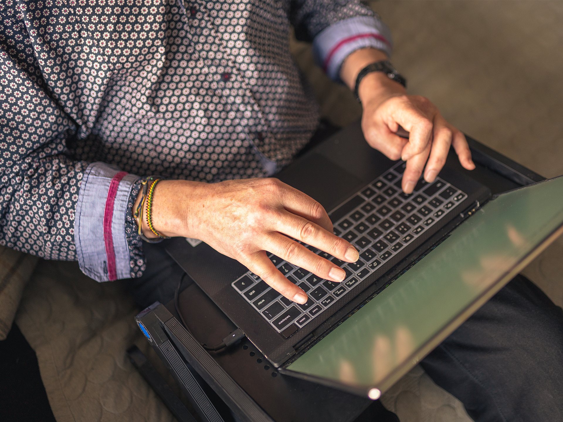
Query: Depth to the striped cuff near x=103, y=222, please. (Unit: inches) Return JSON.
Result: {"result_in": 19.6}
